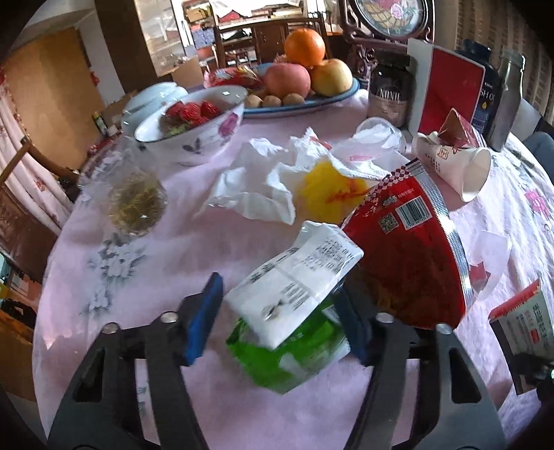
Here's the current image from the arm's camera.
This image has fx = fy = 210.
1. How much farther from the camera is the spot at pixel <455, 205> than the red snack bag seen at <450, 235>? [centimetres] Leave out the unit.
7.1
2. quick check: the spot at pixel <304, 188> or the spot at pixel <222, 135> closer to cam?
spot at pixel <304, 188>
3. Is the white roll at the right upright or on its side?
The white roll is lying on its side.
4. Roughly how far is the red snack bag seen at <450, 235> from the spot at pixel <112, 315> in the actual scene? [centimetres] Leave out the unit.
26.1
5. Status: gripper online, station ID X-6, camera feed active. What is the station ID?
X-6
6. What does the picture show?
A black gripper reaches over a cluttered table with wrappers, jars, a bowl and a plate of fruit.
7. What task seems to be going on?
Picking up wrappers from a table
